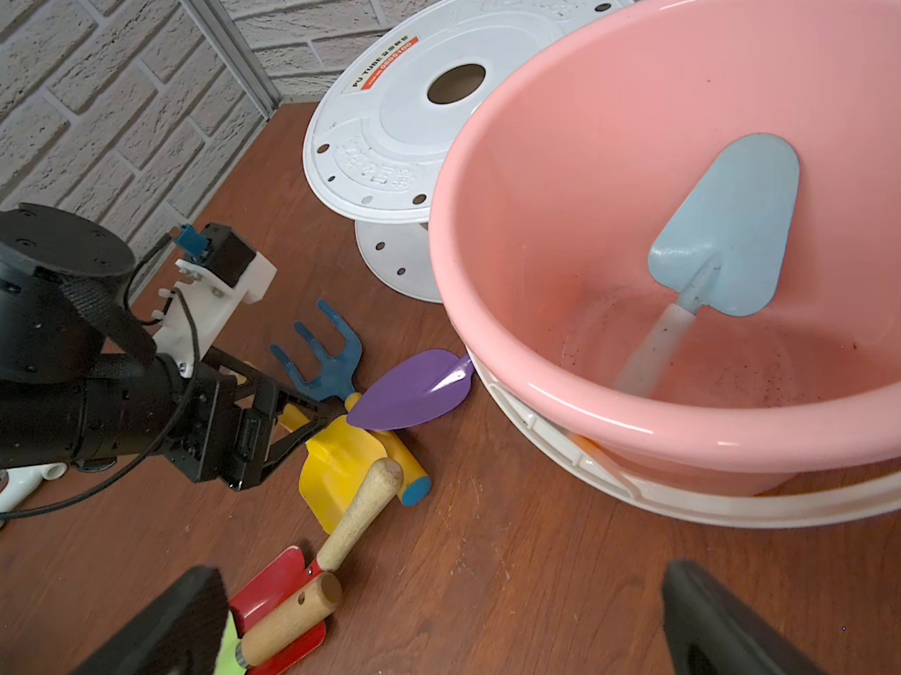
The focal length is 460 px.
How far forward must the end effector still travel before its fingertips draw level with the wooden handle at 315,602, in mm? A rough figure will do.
124 millimeters
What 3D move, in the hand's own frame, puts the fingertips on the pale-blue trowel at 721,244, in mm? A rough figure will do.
right: 157 millimeters, then up: 13 millimeters, then forward: 192 millimeters
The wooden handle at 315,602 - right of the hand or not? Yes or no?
no
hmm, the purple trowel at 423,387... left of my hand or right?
left
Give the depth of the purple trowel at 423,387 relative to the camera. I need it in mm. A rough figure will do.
372 millimeters
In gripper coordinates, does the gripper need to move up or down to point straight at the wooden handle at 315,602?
down
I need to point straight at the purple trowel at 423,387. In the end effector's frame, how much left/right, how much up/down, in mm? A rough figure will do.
left: 20 millimeters, then down: 117 millimeters
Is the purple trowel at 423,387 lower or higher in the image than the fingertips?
higher
